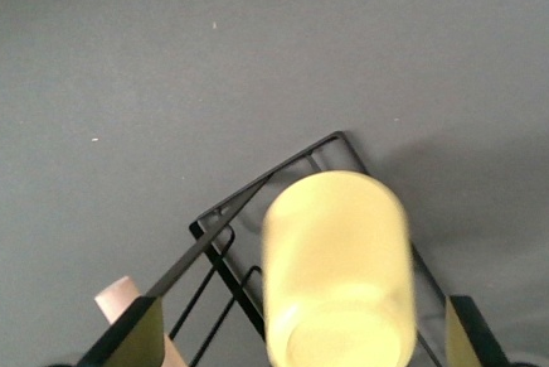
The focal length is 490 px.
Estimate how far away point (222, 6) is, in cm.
32.5
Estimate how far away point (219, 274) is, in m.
0.365
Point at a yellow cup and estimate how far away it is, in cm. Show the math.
Position in the image: (336, 246)
Endpoints: (265, 289), (412, 283)
Size in pixels = sqrt((412 - 265)**2 + (289 - 283)**2) = 147 px
True size ~ 6.4 cm
Distance from the camera = focal length * true size / size in pixels = 490 * 6.4 / 147 = 21.3 cm
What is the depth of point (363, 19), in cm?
31.2
